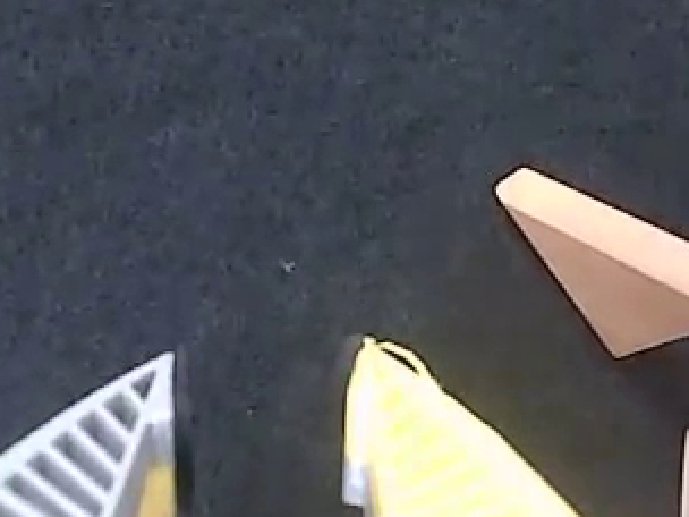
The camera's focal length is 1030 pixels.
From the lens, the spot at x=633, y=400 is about 17.2cm away.
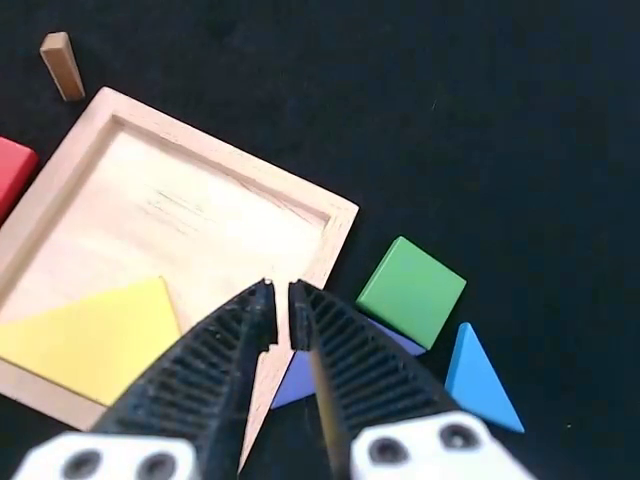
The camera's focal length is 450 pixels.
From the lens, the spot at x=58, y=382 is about 16.4cm away.
